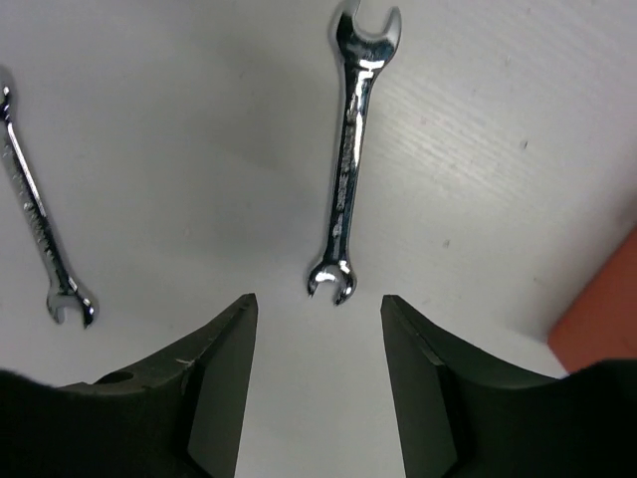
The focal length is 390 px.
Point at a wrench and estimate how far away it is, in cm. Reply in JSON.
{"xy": [365, 54], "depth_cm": 18.3}
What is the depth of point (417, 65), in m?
0.185
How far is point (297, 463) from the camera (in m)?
0.287
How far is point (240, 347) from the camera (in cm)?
12.0
